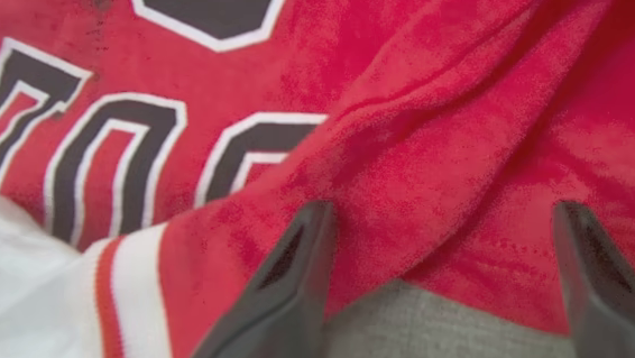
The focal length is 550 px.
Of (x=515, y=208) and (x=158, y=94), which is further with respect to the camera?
(x=158, y=94)

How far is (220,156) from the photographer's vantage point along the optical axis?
124 millimetres

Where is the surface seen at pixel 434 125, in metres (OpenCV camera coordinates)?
(0.023, -0.011, 0.105)

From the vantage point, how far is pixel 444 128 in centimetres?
10.5

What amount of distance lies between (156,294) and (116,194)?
0.096ft

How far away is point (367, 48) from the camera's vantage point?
0.390 ft

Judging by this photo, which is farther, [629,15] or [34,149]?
[34,149]

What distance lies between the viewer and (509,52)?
9.8 centimetres

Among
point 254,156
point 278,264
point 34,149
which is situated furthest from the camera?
point 34,149

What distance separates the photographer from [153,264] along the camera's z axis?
0.371ft

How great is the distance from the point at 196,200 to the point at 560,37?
8.1cm

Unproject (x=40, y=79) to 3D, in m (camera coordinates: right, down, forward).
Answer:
(-0.067, -0.025, 0.152)

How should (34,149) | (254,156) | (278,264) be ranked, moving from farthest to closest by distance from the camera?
(34,149), (254,156), (278,264)

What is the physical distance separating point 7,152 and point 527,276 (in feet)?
0.403

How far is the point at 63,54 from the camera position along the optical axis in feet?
0.491

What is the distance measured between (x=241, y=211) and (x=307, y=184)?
0.047 feet

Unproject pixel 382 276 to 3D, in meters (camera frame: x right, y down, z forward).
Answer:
(0.013, 0.021, 0.116)

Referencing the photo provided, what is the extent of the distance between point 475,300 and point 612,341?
0.145 feet

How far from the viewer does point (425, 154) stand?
0.107 meters

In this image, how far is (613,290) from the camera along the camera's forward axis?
0.076 meters

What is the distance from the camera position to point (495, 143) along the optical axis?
102 mm

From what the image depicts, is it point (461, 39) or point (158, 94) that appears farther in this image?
point (158, 94)

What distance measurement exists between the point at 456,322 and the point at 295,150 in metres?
0.051
